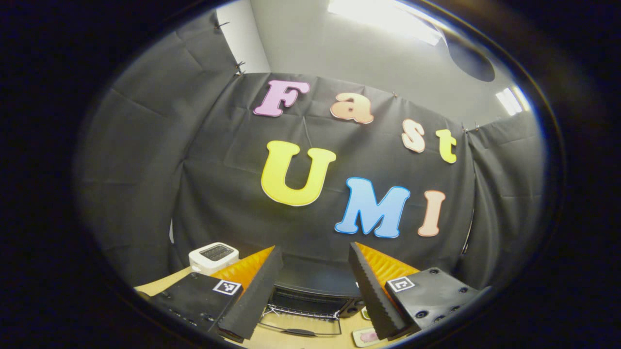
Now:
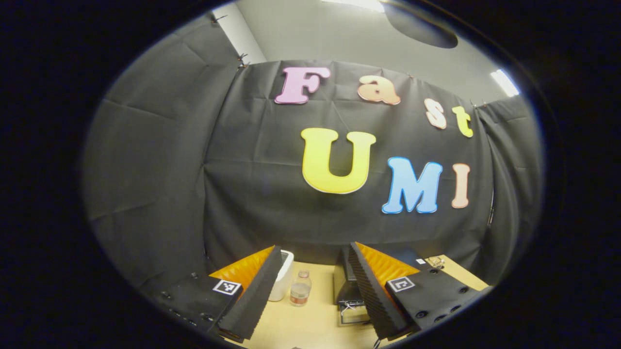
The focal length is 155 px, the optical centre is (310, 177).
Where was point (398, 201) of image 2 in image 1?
[353, 222]
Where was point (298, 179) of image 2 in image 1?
[257, 186]
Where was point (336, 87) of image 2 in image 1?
[312, 102]
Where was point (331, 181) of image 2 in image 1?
[285, 192]
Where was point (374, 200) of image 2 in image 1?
[328, 218]
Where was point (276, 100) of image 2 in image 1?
[255, 111]
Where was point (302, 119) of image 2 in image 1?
[272, 131]
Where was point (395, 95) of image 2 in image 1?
[369, 114]
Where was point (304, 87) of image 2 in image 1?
[282, 101]
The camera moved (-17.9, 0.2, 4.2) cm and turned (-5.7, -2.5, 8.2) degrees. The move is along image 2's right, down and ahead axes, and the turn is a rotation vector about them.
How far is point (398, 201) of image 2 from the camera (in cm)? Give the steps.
In image 1: (353, 222)
Lens distortion: too large to triangulate
Estimated depth: about 68.2 cm
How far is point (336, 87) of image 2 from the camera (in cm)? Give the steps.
In image 1: (312, 102)
Lens distortion: too large to triangulate
Estimated depth: about 72.3 cm
